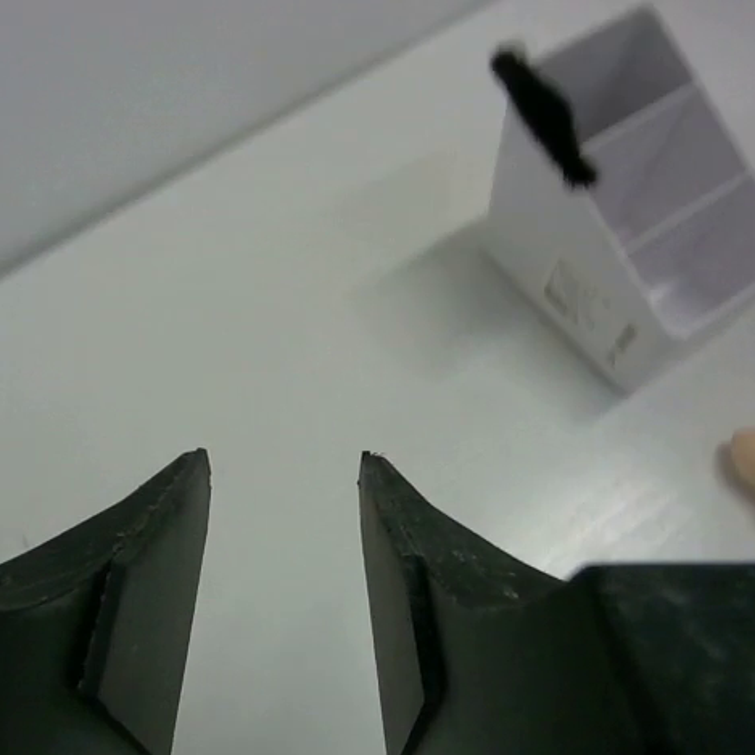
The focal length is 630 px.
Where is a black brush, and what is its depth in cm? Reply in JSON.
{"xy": [543, 108], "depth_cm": 27.9}
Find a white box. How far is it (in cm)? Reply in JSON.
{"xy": [644, 261], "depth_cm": 34.4}
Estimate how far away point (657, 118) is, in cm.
33.3
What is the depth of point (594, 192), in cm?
36.1
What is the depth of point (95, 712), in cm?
7.2
